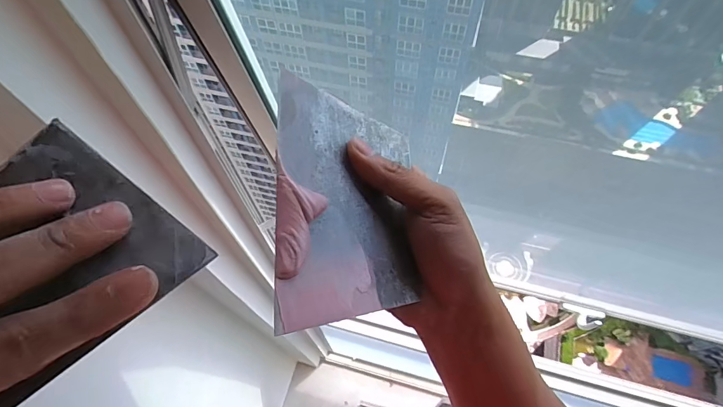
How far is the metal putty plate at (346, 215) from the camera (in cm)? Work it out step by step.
Edges: (284, 68), (279, 335)
Real size ≈ 15.4 cm
Size in the image = √((284 - 279)² + (335 - 68)²) = 267 px
Focal length ≈ 410 px
Distance from the camera = focal length × real size / size in the image = 410 × 15.4 / 267 = 23.6 cm
